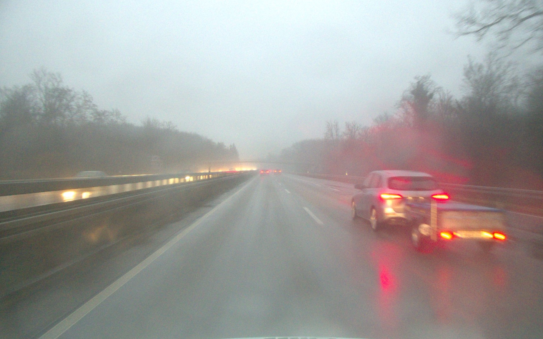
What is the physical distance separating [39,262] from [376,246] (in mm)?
6301

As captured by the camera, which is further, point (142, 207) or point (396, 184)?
point (142, 207)

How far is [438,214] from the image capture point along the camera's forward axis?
10.1m

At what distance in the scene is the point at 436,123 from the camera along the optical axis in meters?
10.0

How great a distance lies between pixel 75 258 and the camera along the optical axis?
7233 mm

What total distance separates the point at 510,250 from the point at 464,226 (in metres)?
0.77

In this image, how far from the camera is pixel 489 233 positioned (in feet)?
23.2

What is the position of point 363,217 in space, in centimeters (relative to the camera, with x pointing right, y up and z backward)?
(270, -135, -1350)

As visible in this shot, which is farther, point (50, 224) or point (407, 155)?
point (407, 155)

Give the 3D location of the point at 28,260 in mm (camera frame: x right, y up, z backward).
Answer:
(-3511, -1256, -6716)

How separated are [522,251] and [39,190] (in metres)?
7.81

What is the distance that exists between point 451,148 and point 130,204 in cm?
793

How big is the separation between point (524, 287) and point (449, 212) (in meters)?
3.22

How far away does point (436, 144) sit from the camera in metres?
9.99

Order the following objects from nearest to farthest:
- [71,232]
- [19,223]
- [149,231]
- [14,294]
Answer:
[14,294], [19,223], [71,232], [149,231]

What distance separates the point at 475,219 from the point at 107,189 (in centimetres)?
874

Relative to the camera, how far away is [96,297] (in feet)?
18.0

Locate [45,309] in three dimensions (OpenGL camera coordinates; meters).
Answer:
(-2.49, -1.47, -5.11)

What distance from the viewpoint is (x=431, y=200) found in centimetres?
1005

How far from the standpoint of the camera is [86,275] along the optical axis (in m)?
6.73

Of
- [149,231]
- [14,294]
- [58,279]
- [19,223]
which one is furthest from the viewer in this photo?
[149,231]

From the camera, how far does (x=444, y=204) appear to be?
10.0 m

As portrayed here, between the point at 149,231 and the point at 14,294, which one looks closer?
the point at 14,294
